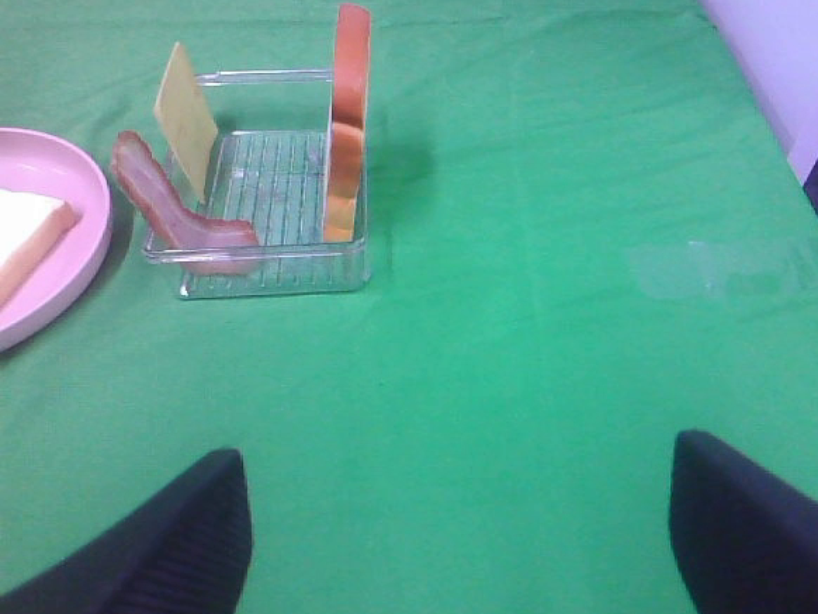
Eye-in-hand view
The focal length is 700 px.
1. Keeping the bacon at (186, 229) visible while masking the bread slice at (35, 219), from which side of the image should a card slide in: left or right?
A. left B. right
A
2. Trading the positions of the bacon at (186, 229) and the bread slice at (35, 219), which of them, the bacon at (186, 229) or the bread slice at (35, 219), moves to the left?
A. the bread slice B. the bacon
B
